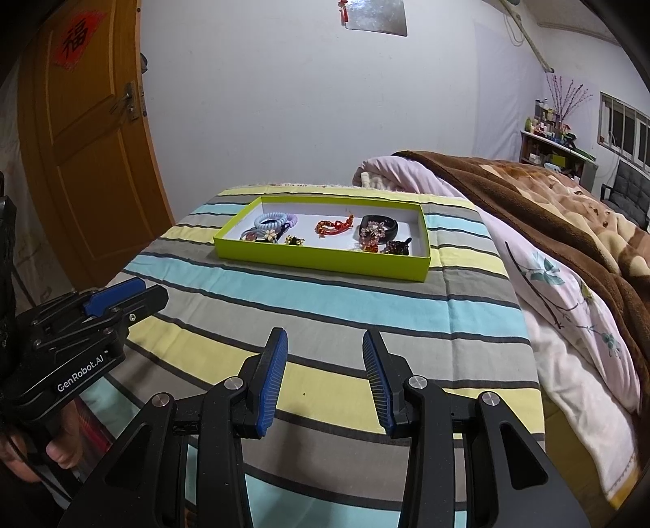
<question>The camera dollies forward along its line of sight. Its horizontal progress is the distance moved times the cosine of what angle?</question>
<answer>37 deg</answer>
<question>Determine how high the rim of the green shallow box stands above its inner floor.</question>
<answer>31 millimetres</answer>
